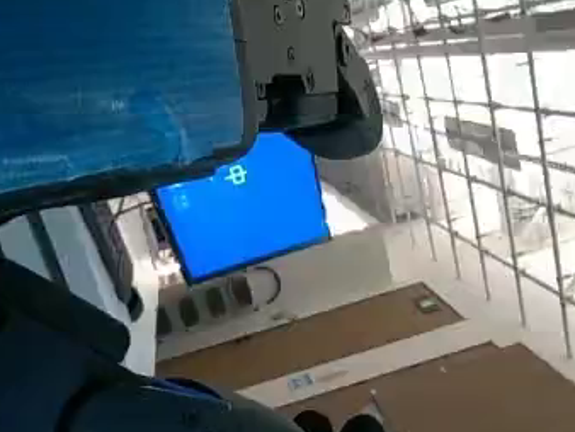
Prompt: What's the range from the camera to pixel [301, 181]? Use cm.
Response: About 141.7 centimeters

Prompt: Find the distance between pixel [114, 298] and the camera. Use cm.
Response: About 128.0 centimeters

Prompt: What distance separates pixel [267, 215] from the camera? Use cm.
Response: About 143.0 centimeters

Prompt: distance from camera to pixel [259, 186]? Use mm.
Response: About 1406 millimeters

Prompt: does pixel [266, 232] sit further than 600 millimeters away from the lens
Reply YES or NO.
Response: YES

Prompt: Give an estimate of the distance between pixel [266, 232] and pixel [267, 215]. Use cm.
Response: About 3.9 centimeters

